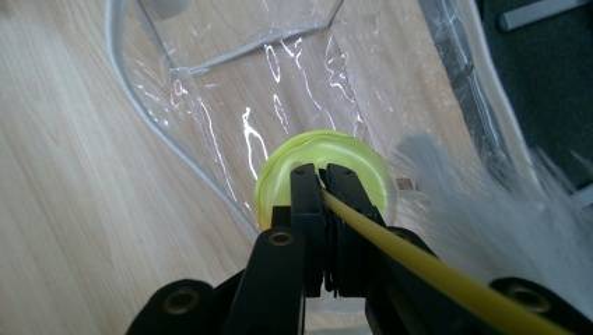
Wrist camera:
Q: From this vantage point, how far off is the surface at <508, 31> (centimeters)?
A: 118.0 cm.
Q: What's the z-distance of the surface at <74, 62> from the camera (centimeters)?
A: 32.9 cm.
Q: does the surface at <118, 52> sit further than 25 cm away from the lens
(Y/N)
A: Y.
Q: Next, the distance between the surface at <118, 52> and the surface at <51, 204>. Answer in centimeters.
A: 18.1 cm.
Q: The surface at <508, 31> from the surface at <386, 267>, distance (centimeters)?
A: 148.7 cm.
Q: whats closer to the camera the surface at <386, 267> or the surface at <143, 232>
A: The surface at <386, 267>.
